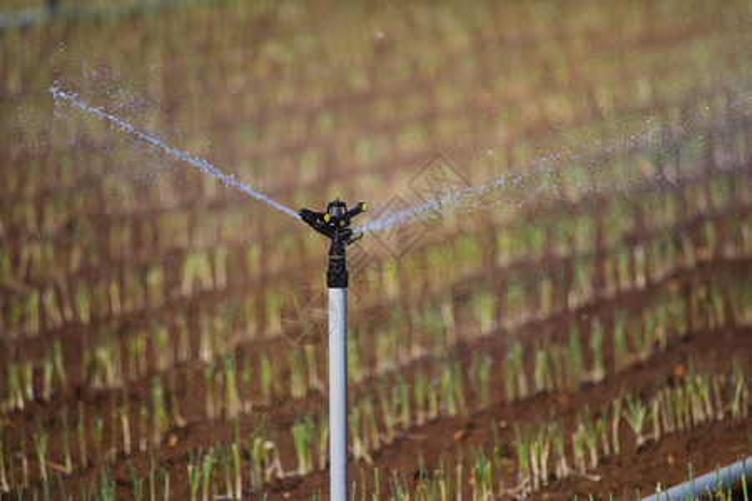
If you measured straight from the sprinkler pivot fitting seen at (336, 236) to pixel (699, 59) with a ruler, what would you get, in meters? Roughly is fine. Somewhere around 1.16 meters.
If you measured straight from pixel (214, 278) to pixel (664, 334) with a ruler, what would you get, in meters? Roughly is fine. Somewhere around 0.91 meters.
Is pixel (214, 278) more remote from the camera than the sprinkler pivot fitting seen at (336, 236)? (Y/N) Y.
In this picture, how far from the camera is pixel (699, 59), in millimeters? The camera is 2647 millimeters from pixel (699, 59).
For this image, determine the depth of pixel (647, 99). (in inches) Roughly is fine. About 104 inches.
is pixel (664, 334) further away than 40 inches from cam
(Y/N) Y.
